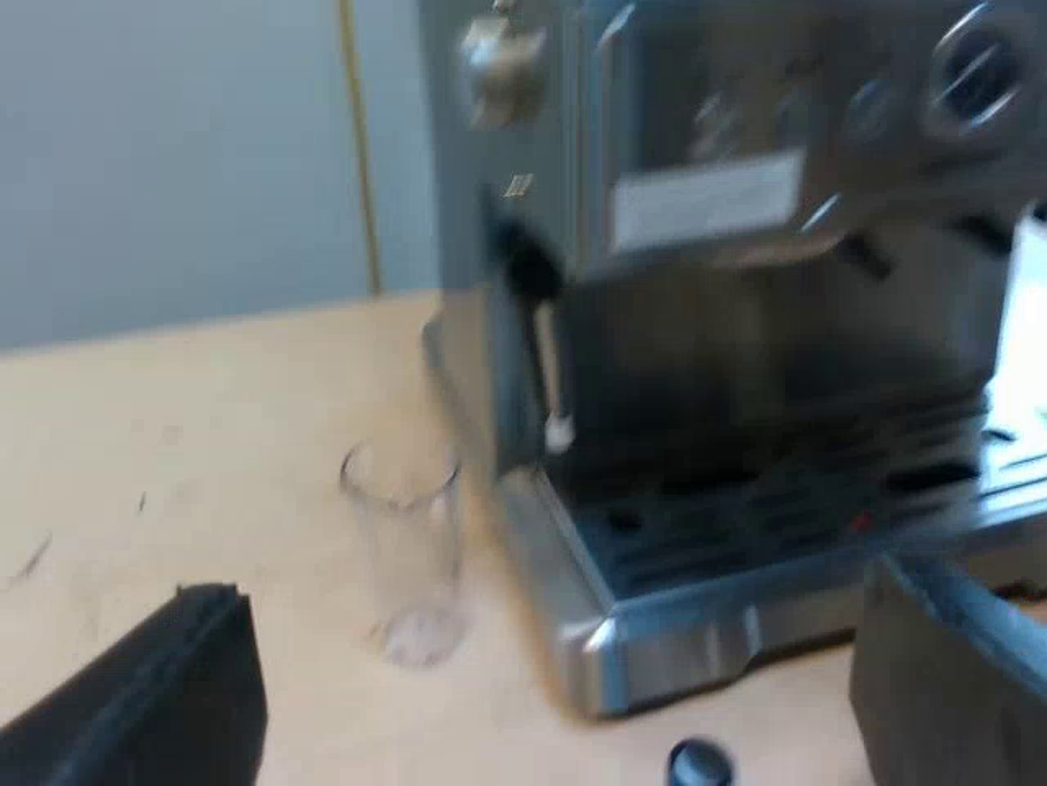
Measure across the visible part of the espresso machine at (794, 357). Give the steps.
Real span ≈ 34.5 cm
Edge pixels: (429, 357), (995, 357)
Span in the image = 995 - 429 = 566 px
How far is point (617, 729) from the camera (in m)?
0.458
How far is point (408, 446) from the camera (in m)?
0.459
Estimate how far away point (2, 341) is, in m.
0.919
